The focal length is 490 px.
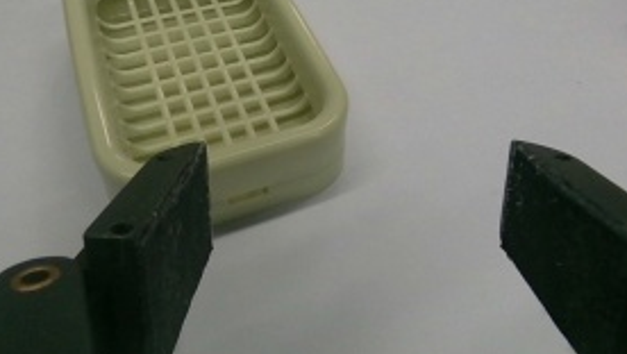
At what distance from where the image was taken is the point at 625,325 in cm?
7.2

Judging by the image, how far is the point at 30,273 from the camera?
6.8cm

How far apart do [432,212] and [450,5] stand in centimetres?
12.6

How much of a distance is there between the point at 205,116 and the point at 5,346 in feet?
0.420

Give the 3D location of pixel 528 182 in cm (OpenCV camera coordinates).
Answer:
(4.0, 0.1, 9.4)

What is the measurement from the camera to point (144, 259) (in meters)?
0.069

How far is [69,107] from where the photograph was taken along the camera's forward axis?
0.196 meters

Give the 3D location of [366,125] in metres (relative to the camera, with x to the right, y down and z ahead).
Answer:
(0.022, -0.021, 0.201)

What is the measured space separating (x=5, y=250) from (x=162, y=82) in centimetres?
7.7

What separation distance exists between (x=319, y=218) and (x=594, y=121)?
5.11 inches

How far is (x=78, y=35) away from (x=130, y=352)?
0.465 feet

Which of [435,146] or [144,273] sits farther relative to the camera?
[435,146]

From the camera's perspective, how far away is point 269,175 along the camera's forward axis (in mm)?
162

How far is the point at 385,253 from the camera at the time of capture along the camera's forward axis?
17.0 centimetres

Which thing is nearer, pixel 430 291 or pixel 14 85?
pixel 430 291

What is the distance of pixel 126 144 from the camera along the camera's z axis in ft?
0.526

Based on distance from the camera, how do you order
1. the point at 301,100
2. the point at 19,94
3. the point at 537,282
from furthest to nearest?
the point at 19,94 > the point at 301,100 > the point at 537,282

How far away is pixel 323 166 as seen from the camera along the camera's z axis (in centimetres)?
17.0

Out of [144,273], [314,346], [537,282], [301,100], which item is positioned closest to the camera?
[144,273]

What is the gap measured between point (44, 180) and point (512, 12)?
230 millimetres

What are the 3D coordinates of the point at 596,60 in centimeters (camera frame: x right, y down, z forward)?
(13.6, -5.6, 23.5)

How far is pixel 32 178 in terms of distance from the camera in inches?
6.95

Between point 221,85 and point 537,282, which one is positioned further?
point 221,85
